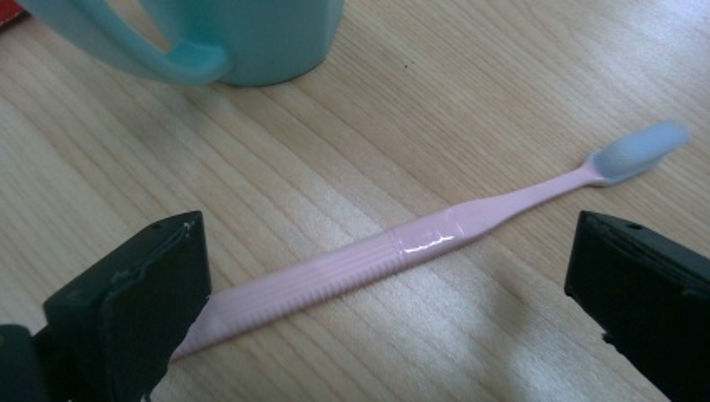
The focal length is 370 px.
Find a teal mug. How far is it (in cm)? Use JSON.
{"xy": [245, 42], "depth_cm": 11.5}
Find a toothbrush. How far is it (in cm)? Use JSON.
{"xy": [257, 302], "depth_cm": 10.8}
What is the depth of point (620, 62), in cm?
14.9
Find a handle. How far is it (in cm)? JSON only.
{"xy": [84, 20], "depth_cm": 6.9}
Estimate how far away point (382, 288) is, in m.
0.110
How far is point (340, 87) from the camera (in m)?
0.139
